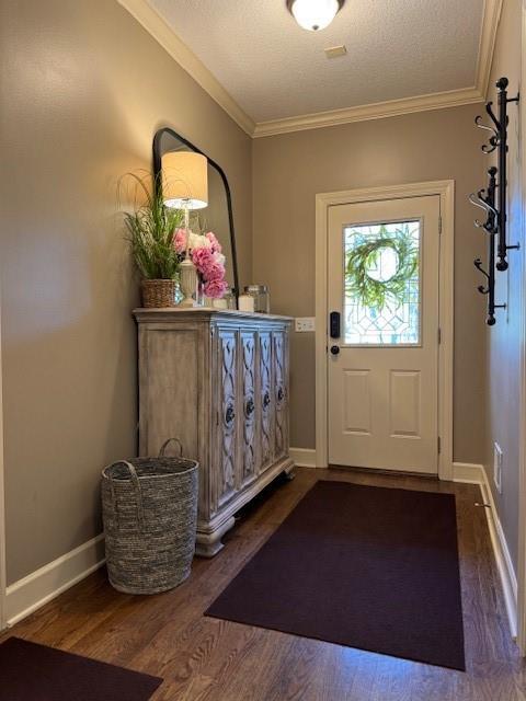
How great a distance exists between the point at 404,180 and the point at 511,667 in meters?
2.85

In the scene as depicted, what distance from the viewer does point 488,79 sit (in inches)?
113

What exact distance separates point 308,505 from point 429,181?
2.26m

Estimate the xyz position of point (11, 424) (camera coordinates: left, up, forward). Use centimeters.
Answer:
(85, -25, 163)

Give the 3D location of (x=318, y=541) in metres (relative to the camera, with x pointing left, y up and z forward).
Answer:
(-0.26, -0.91, 2.30)

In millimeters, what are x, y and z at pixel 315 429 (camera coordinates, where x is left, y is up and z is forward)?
(-386, -589, 3574)

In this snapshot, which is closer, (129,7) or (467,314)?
(129,7)

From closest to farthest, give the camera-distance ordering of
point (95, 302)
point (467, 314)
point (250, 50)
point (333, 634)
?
point (333, 634)
point (95, 302)
point (250, 50)
point (467, 314)

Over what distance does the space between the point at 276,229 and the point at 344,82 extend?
108 cm

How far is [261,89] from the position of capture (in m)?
3.11

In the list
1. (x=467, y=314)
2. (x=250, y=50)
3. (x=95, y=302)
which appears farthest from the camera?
(x=467, y=314)

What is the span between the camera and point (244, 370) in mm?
2527

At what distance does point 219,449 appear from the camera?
2221 mm

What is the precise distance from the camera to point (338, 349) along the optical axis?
3.51 metres

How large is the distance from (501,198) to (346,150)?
5.64 feet

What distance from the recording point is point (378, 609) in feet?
5.65

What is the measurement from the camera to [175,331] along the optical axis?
7.16ft

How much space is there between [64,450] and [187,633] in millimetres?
806

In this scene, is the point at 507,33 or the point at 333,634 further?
the point at 507,33

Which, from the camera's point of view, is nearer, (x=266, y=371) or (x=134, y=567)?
(x=134, y=567)

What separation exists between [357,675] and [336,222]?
282cm

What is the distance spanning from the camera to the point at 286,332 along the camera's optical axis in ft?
10.7

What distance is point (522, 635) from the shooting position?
1.48 metres
